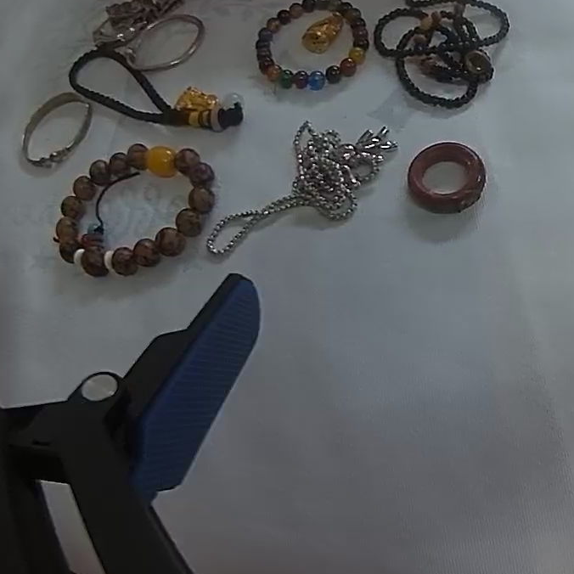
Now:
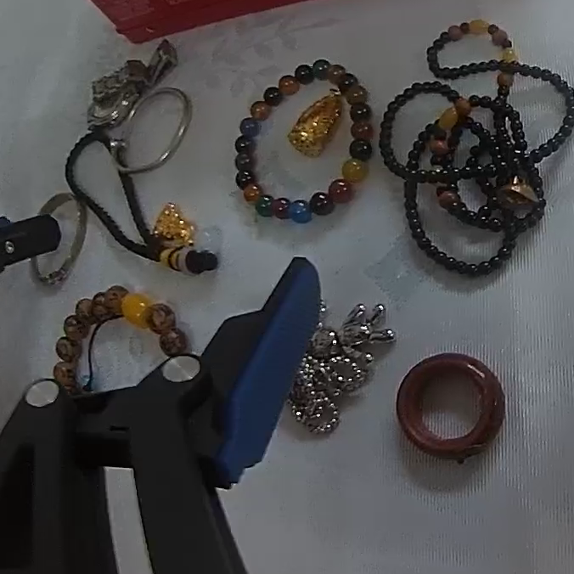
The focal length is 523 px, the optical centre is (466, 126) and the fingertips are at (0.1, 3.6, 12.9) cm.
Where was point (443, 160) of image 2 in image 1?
[424, 46]
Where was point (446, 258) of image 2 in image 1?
[432, 97]
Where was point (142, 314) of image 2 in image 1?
[168, 159]
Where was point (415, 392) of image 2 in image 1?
[422, 167]
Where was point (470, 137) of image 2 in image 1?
[440, 35]
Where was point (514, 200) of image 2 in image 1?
[475, 66]
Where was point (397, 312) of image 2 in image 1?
[397, 133]
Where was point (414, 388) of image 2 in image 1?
[421, 164]
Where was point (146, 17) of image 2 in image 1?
out of view
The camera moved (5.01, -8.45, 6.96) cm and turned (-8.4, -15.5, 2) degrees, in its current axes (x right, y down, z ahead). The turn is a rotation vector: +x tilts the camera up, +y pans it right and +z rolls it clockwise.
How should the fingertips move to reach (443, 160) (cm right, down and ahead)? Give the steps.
In image 1: (424, 46)
Lens distortion: small
With the camera's turn undone = (424, 46) rotated by (8.4, 15.5, -2) degrees = (564, -38)
Shift in y = -38 - 160 = -198 px
Pixels from centre = -38 - 126 = -164 px
Depth = (focal length × move down - pixels from centre × move ahead) / shift = (523 × (-8.45) - (-164) × 6.96) / (-198) = (-4419.35 - (-1141.44)) / (-198) = -3277.91 / (-198) = 16.6 cm
Right of the camera = (x - centre x) × depth / focal length = (443 - 466) × 16.6 / 523 = -0.7 cm
Down from the camera = (y - centre y) × depth / focal length = (160 - 126) × 16.6 / 523 = 1.1 cm
Offset = (right, down, depth) - fingertips = (-0.7, 1.1, 16.6) - (0.1, 3.6, 12.9) = (-0.8, -2.5, 3.7) cm
Between the fingers? no
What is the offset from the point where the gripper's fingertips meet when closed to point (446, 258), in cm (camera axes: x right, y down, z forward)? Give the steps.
In image 1: (432, 97)
Lens distortion: small
With the camera's turn undone = (432, 97) rotated by (8.4, 15.5, -2) degrees = (574, 16)
Shift in y = 16 - 258 = -242 px
Pixels from centre = 16 - 126 = -110 px
Depth = (focal length × move down - pixels from centre × move ahead) / shift = (523 × (-8.45) - (-110) × 6.96) / (-242) = (-4419.35 - (-765.6)) / (-242) = -3653.75 / (-242) = 15.1 cm
Right of the camera = (x - centre x) × depth / focal length = (446 - 466) × 15.1 / 523 = -0.6 cm
Down from the camera = (y - centre y) × depth / focal length = (258 - 126) × 15.1 / 523 = 3.8 cm
Offset = (right, down, depth) - fingertips = (-0.6, 3.8, 15.1) - (0.1, 3.6, 12.9) = (-0.7, 0.2, 2.2) cm
Between the fingers? no
